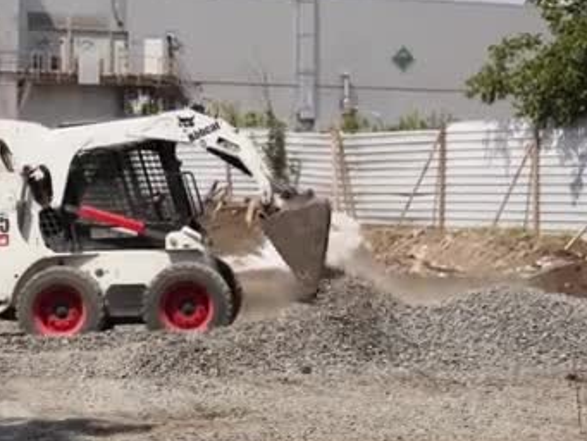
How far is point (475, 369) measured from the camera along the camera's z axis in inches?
580

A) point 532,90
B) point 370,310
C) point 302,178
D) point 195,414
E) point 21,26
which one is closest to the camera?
point 195,414

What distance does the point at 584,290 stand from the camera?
20.6m

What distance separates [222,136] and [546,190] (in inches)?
484

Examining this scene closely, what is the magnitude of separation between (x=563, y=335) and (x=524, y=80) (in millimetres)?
12764

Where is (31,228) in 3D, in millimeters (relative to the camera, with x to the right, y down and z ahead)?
(-2720, 81, 16890)

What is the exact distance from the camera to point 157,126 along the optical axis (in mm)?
16841

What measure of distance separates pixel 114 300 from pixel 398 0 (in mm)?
58732

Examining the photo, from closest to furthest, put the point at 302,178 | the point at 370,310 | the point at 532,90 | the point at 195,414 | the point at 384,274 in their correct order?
the point at 195,414 < the point at 370,310 < the point at 384,274 < the point at 532,90 < the point at 302,178

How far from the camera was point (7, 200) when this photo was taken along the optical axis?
1680 centimetres

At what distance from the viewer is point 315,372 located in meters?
14.1

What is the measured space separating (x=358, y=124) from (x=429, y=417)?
105 ft

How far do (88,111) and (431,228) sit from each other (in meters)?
42.2

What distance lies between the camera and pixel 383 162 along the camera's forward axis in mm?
31936

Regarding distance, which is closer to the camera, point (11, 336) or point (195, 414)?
point (195, 414)

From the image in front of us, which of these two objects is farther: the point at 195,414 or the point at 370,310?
the point at 370,310

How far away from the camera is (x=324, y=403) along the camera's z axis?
1253 centimetres

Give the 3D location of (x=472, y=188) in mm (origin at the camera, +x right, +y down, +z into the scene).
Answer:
(3262, -581, 29752)

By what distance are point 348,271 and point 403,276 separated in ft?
18.4

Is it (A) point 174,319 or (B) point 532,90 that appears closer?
(A) point 174,319

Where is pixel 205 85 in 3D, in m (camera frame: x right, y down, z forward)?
(-3.89, -5.99, 72.06)

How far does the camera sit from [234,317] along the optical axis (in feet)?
55.1

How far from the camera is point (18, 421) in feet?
37.7
